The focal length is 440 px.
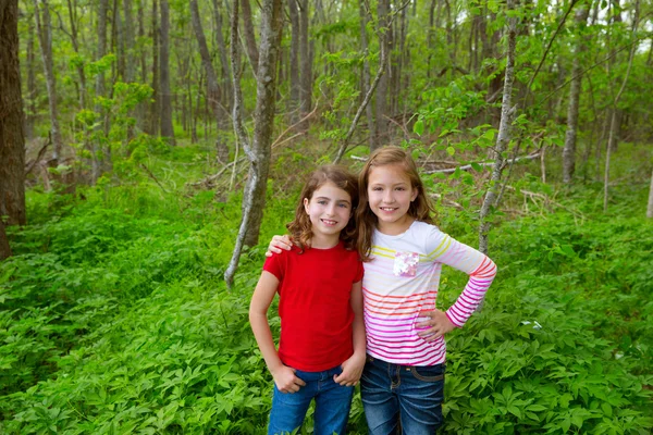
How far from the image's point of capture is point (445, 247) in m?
1.93

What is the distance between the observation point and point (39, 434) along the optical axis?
241 centimetres

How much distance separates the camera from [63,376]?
3020 mm

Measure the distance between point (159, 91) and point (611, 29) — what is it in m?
15.9

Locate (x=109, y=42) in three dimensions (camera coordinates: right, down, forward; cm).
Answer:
(-918, -739, 1864)

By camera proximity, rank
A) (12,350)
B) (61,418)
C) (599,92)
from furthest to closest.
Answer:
1. (599,92)
2. (12,350)
3. (61,418)

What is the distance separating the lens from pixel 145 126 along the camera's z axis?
19.7 m

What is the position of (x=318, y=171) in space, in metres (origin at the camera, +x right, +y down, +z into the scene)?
(-0.04, -0.22, 2.07)

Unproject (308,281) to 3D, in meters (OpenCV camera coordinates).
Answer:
(-0.08, 0.28, 1.96)

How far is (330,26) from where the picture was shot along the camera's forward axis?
897 cm

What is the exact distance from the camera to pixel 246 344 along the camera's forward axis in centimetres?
294

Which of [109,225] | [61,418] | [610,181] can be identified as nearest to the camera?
[61,418]

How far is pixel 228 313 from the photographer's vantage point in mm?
3191

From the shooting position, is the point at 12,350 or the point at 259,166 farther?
the point at 259,166

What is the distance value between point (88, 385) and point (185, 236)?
3.36 metres

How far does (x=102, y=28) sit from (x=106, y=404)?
9586 millimetres

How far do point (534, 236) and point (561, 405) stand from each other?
378 cm

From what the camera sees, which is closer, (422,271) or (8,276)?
(422,271)

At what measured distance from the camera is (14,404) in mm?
2877

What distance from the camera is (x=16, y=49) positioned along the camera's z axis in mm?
5664

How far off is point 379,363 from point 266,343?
0.54 m

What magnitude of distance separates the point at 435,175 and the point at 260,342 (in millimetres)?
2484
